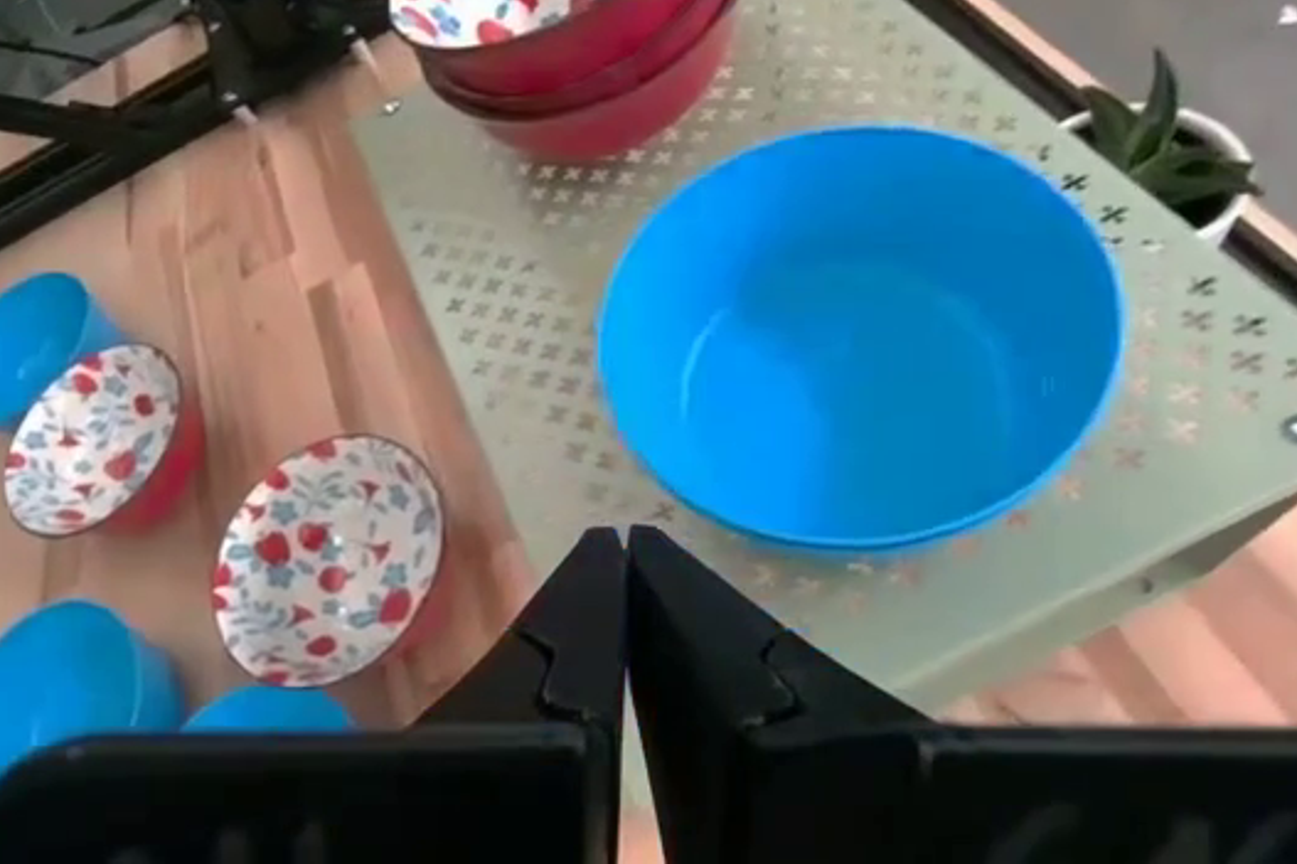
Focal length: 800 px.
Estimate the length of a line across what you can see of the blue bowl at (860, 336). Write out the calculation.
Actual span ~ 11.7 cm
Edge pixels: (599, 338), (1121, 338)
Span in pixels = 1121 - 599 = 522 px
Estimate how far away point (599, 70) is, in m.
0.242
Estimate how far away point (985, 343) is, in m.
0.213
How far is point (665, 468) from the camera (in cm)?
19.5
